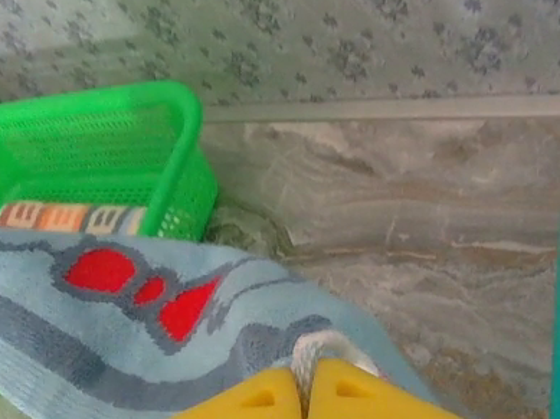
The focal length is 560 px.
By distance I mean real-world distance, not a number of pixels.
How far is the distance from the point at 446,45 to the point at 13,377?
38.3 cm

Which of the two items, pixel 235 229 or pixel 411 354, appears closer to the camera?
pixel 411 354

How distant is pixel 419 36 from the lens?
1.429 feet

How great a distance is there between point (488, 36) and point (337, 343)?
380 mm

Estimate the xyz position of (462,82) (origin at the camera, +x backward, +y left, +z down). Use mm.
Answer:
(-463, -154, -107)

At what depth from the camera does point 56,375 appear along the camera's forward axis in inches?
6.25

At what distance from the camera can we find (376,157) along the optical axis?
46.2cm

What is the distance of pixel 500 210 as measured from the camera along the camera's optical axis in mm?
387

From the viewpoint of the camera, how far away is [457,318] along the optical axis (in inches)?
14.24

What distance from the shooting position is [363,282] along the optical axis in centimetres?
40.6

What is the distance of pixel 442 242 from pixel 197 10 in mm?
295

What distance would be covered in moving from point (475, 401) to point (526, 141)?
191 mm

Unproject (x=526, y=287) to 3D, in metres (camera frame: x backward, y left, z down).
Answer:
(-0.353, -0.156, 0.049)

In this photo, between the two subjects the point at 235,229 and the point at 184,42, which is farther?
the point at 184,42

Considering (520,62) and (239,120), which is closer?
(520,62)

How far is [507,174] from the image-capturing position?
400mm

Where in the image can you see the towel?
(94, 298)

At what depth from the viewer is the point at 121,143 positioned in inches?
21.48
